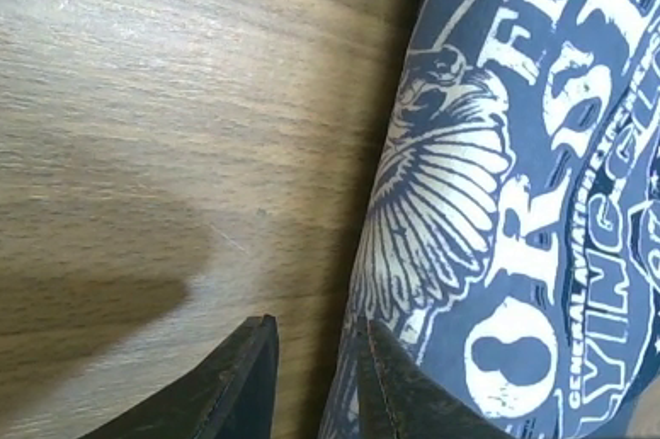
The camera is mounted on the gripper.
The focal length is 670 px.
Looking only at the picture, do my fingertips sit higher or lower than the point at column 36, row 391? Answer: higher
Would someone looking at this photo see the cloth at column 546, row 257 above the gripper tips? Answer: yes
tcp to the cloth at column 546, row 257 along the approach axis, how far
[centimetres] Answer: roughly 4 centimeters
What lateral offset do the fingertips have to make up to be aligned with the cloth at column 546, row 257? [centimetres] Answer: right: 6 centimeters
